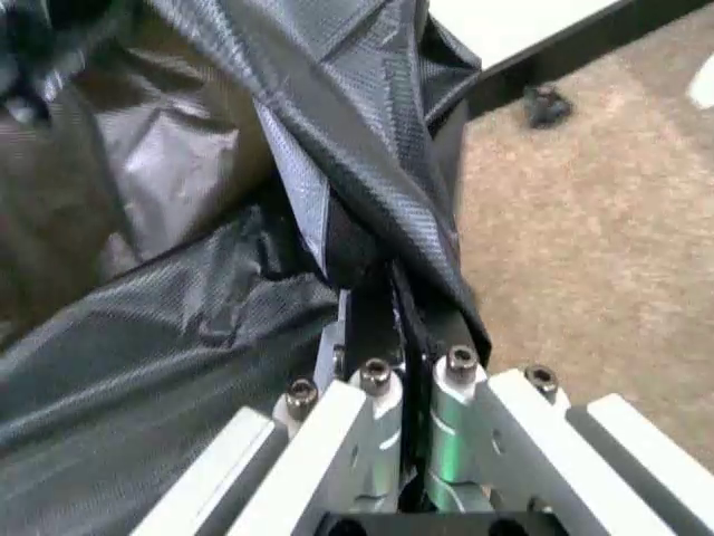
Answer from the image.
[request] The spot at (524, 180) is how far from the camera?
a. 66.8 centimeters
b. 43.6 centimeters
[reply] b
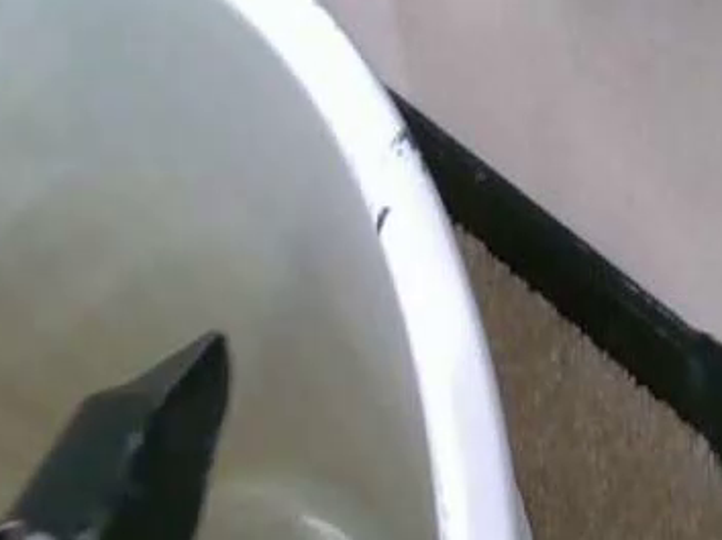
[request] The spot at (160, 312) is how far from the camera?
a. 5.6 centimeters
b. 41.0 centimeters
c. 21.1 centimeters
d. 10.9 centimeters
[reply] c
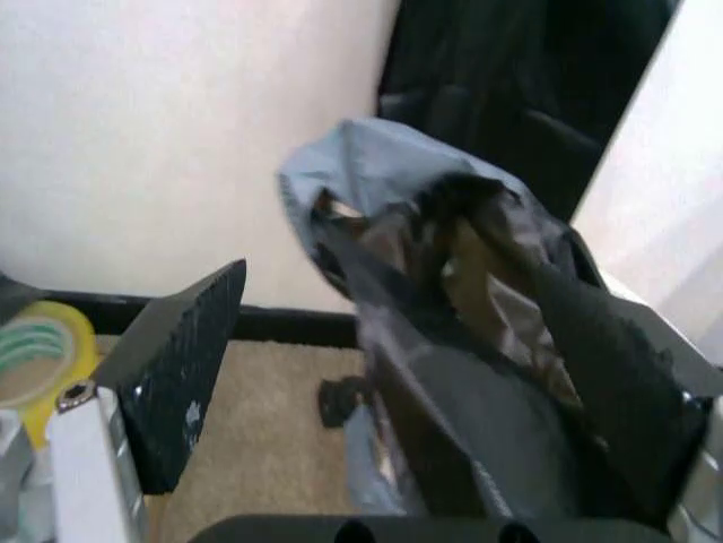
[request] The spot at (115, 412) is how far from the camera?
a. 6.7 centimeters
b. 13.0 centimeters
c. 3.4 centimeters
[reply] a
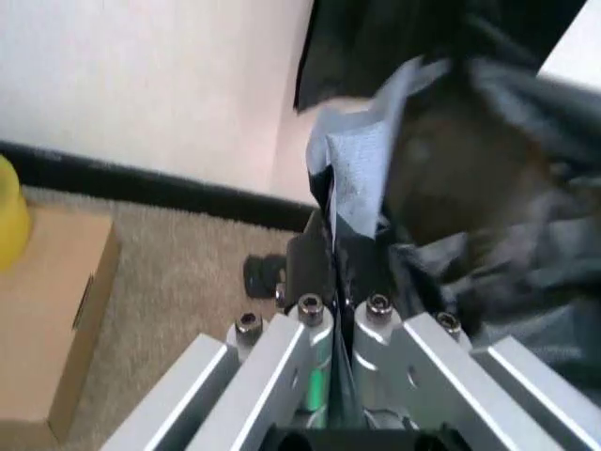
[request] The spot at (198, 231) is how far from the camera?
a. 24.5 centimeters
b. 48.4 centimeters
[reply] b
